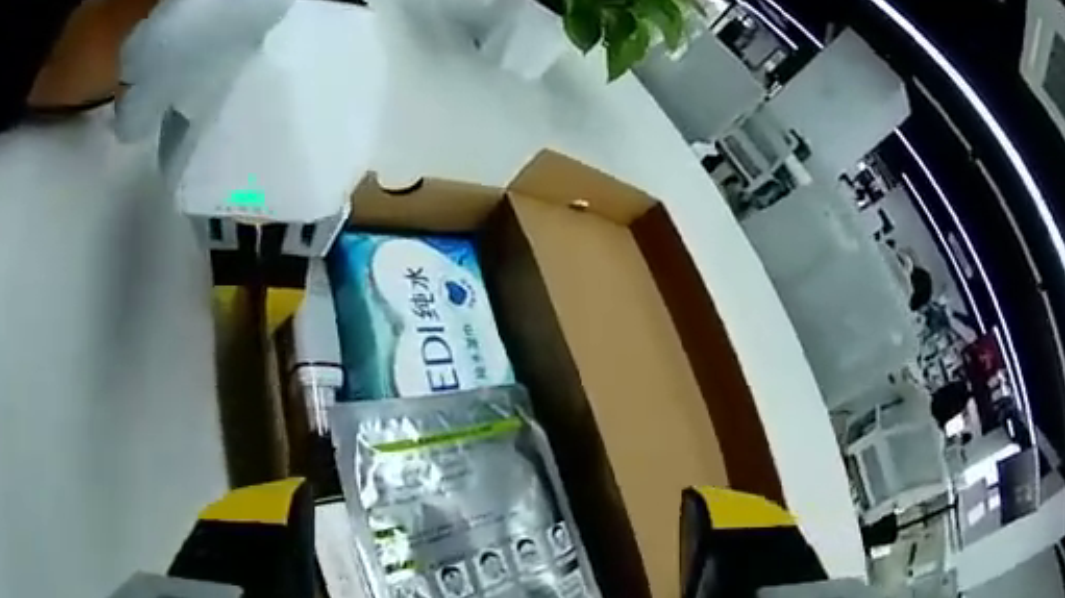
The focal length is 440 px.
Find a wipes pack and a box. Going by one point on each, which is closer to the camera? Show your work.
Wipes pack: at (417, 328), depth ≈ 23.2 cm
Box: at (611, 332), depth ≈ 27.7 cm
Comparison: 23.2 < 27.7
Answer: wipes pack
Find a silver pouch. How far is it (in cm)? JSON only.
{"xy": [474, 555], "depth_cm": 17.8}
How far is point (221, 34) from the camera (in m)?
0.08
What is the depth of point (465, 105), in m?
0.50
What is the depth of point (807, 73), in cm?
336.1
